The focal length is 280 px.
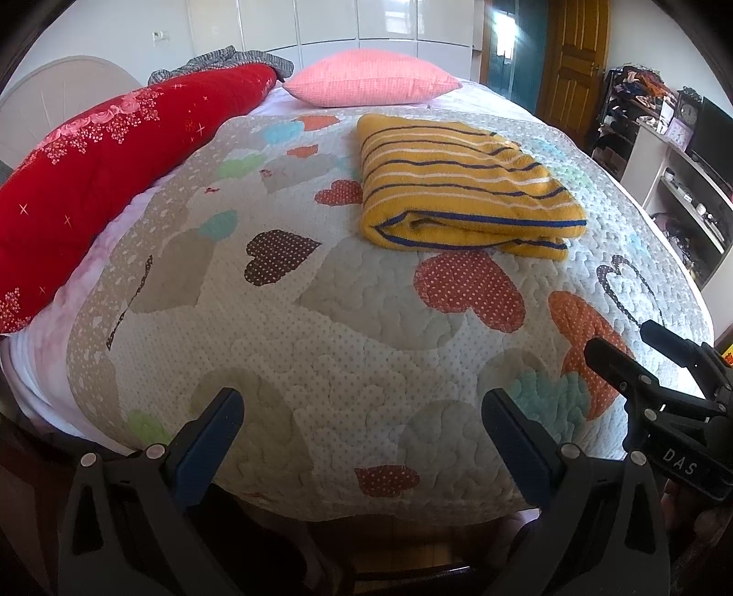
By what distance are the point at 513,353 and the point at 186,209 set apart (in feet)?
1.302

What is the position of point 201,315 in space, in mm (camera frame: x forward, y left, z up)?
(194, 128, -6)

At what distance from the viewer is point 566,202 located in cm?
19.8

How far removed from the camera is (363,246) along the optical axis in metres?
0.237

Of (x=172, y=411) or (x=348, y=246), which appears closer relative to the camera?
(x=172, y=411)

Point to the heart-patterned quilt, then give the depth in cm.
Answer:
(320, 330), 18.4 cm

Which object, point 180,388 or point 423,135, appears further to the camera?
point 423,135

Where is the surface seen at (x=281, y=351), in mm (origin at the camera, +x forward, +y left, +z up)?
(176, 54, -29)

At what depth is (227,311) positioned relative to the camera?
0.644 feet

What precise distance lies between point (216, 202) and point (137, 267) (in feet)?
0.427

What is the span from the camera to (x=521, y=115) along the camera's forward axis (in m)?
0.591

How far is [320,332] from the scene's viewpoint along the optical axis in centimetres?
18.3

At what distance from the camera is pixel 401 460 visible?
6.02 inches

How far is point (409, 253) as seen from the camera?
22.9 cm

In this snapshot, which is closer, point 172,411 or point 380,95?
point 172,411

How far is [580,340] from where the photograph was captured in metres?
0.173

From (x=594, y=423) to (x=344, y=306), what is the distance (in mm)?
218

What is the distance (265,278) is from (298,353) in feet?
0.247
